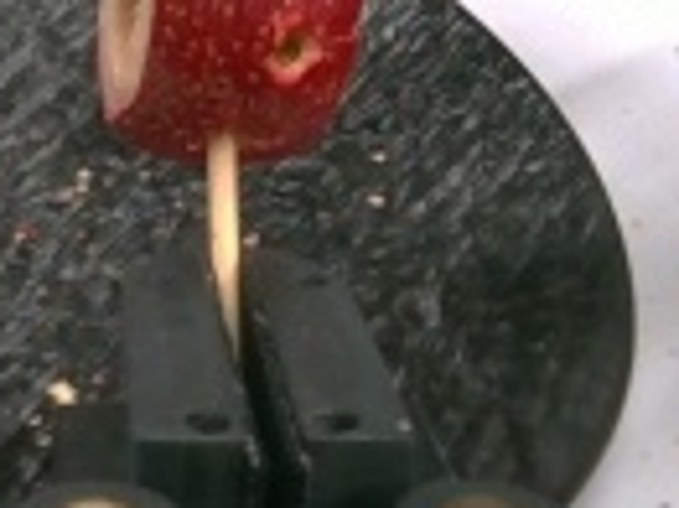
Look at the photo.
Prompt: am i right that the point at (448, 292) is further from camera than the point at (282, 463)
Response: yes

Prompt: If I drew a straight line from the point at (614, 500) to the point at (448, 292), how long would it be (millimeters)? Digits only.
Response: 46

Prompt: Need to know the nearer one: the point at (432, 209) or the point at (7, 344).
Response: point at (7, 344)

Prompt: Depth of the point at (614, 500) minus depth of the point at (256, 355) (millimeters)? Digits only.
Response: 123

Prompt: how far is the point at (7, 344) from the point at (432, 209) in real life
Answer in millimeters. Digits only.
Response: 91

